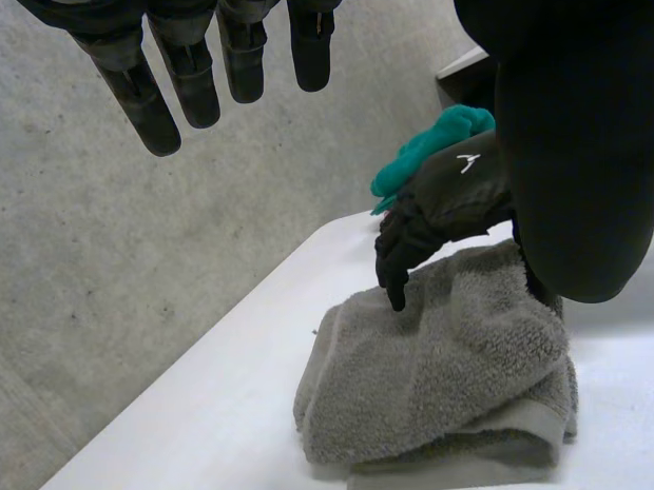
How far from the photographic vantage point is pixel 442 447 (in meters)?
0.27

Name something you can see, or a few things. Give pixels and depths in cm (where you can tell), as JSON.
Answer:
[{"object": "towel", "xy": [441, 380], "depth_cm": 24.9}, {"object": "teal cloth", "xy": [430, 149]}]

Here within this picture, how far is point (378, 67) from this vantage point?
1.33m

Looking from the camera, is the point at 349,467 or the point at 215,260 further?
the point at 215,260

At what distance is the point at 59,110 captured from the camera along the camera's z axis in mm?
604

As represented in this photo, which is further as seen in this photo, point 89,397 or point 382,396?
point 89,397

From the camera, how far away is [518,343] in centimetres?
22.8

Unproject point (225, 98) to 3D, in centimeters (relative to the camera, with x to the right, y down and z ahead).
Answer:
(-20.7, -29.8, 83.9)

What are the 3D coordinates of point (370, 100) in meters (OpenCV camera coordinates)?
(0.133, -0.438, 1.255)

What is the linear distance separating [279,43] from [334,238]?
513 mm

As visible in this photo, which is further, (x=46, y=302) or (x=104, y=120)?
(x=104, y=120)

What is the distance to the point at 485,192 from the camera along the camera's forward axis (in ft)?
0.83

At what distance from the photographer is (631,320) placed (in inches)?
12.01

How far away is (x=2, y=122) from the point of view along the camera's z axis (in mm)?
550

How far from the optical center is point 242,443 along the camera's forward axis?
0.39 metres

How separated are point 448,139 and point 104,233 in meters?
0.53

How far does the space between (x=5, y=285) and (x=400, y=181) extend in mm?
567

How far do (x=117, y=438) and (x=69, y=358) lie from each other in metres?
0.13
